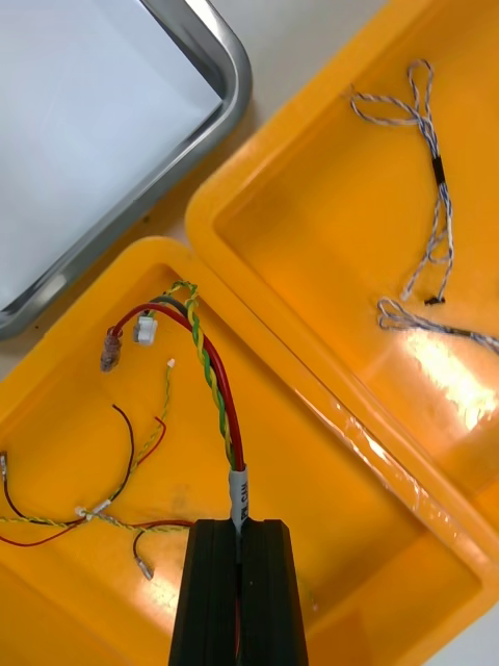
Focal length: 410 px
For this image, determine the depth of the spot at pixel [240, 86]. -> The depth is 246 millimeters.
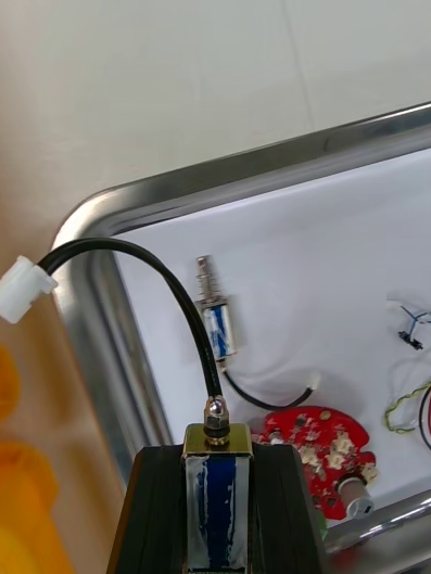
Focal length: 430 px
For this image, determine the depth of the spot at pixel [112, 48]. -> The depth is 203 millimeters.
